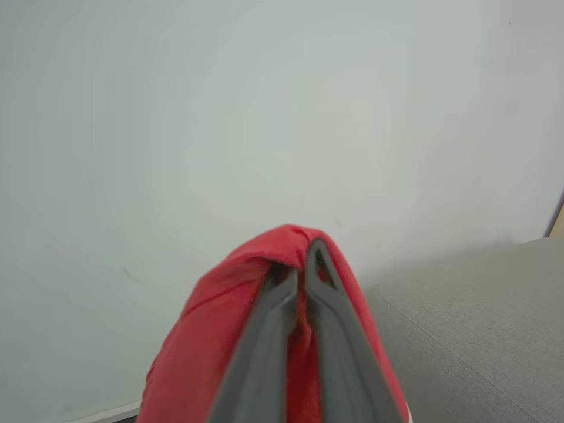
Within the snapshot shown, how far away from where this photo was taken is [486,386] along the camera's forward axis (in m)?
0.42

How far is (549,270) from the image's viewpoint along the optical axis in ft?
2.26

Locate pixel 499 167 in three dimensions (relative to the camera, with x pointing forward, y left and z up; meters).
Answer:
(0.913, -0.717, 0.146)

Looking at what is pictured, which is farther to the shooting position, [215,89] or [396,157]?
[396,157]

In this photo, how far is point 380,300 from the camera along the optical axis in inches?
23.87

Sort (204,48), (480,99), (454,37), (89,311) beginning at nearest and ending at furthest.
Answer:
(204,48) < (89,311) < (454,37) < (480,99)

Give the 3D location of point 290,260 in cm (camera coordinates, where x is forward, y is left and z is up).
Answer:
(8.6, -0.2, -1.5)

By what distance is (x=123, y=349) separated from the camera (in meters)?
0.51

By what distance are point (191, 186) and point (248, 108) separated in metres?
0.15

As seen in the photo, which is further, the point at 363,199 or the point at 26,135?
the point at 363,199

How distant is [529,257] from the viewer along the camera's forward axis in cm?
76.3

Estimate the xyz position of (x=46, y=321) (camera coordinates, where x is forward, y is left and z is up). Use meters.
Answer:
(0.432, 0.352, -0.165)

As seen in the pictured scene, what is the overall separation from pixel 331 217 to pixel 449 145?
40.2 centimetres

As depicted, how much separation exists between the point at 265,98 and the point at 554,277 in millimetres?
797

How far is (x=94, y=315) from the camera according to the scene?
46.5cm

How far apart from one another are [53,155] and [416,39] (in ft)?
2.17

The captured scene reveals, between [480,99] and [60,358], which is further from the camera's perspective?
[480,99]

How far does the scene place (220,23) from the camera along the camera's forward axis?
1.297 ft

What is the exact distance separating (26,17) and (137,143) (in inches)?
6.96

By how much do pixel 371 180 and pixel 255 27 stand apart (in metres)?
0.40

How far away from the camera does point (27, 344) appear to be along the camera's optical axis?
430 millimetres

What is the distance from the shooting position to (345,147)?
585 millimetres

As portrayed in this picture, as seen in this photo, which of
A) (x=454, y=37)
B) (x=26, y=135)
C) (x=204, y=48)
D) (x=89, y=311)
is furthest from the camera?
(x=454, y=37)
